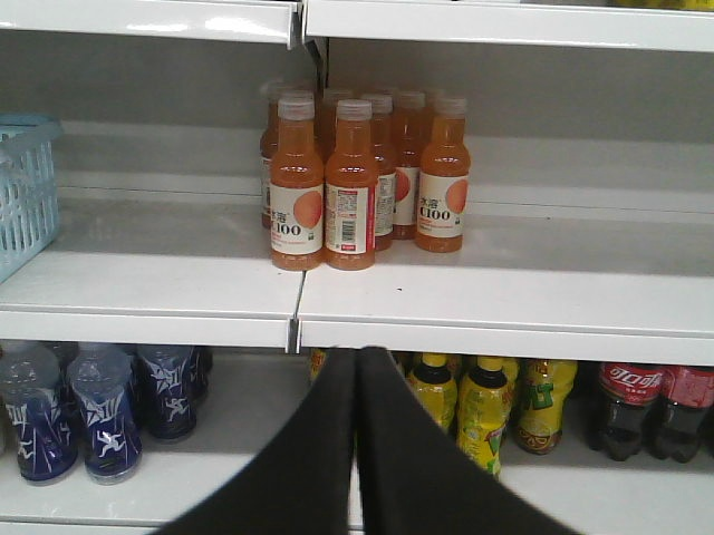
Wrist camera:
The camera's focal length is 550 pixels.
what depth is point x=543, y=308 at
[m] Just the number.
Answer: 0.606
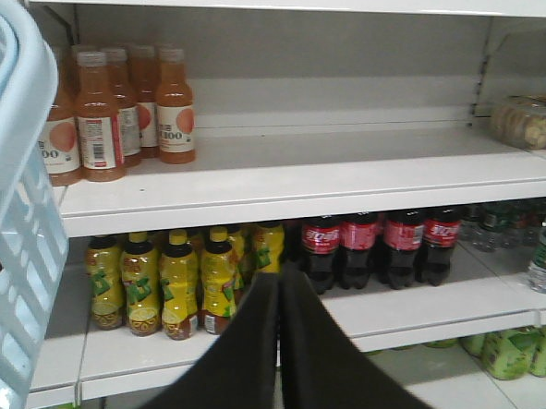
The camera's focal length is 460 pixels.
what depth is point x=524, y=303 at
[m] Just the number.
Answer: 0.976
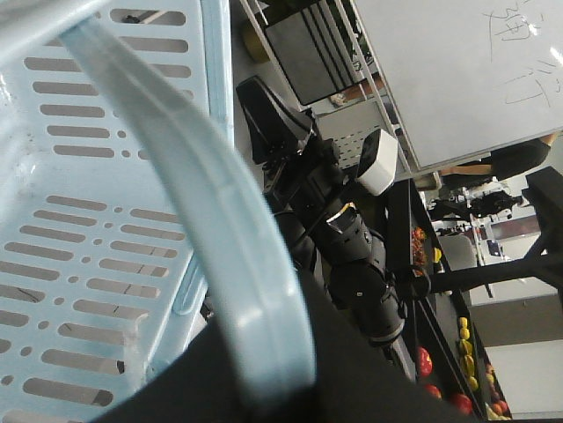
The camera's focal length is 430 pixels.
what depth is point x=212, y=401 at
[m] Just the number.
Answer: 0.062
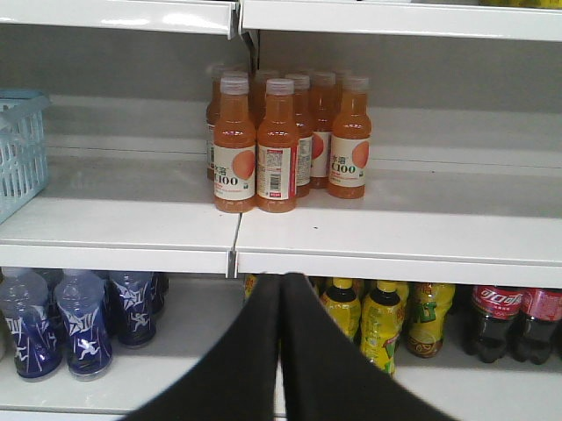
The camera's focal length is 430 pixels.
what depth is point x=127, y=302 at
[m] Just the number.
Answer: 0.764
